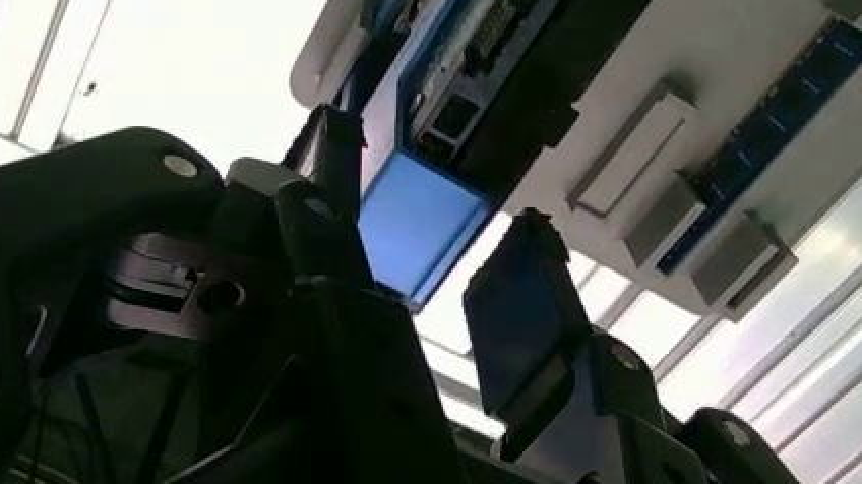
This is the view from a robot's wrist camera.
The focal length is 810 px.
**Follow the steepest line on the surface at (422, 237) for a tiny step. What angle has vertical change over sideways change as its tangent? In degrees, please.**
6

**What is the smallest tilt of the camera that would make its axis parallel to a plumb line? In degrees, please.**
30

